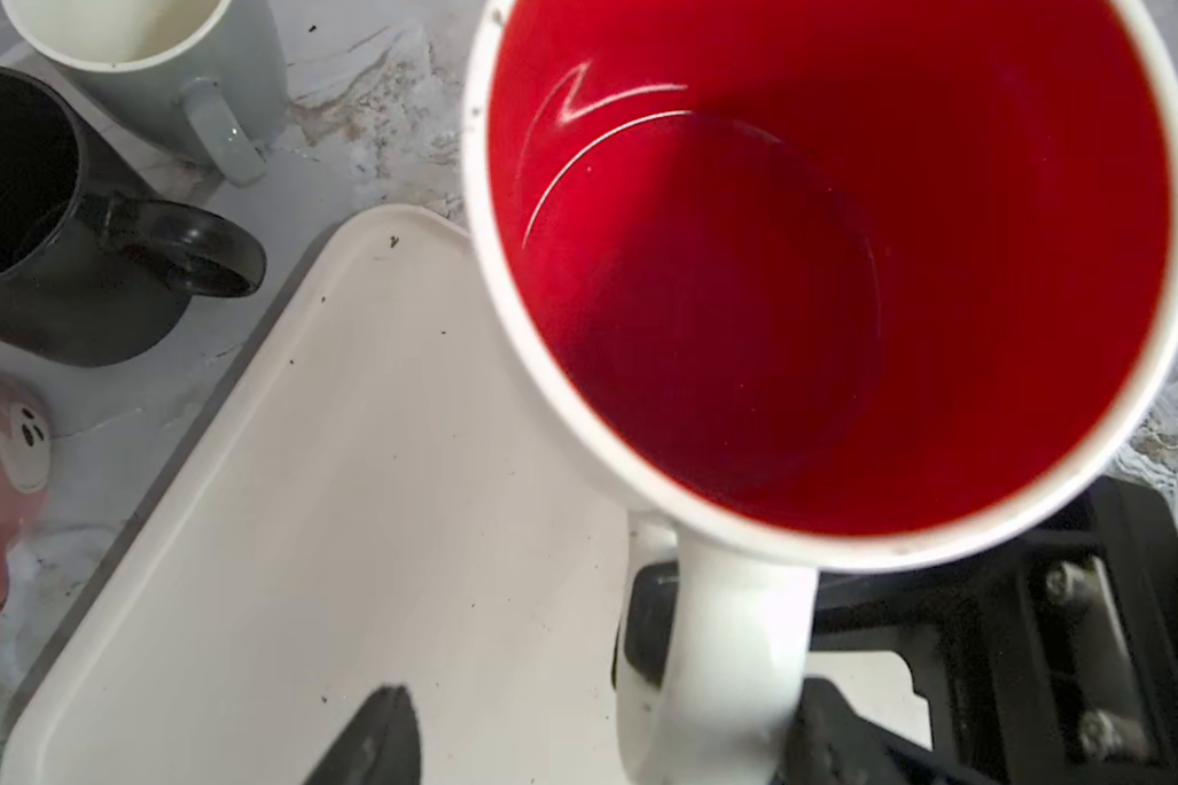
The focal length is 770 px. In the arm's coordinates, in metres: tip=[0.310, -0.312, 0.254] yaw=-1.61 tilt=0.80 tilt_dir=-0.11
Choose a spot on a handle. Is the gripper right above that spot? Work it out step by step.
Handle: pixel (715, 666)
Where the gripper would land: (555, 627)
Gap right in the image ~ 0.012 m
Gap up in the image ~ 0.007 m (as if seen from straight overhead; perspective puts the point's pixel below the landing spot)
Image right, in the arm's axes = (cos(yaw), sin(yaw)) = (cos(-1.61), sin(-1.61)) = (-0.039, -0.999)
Image up, in the arm's axes = (-sin(yaw), cos(yaw)) = (0.999, -0.039)
Move = gap right * image right + gap up * image up = 0.012 * (-0.039, -0.999) + 0.007 * (0.999, -0.039) = (0.007, -0.012) m
Goal = tip + move = (0.310, -0.312) + (0.007, -0.012) = (0.317, -0.324) m
Length of the move = sqrt(0.007**2 + (-0.012)**2) = 0.014 m
Lined up (within 0.02 m)? 0.014 < 0.02, so yes
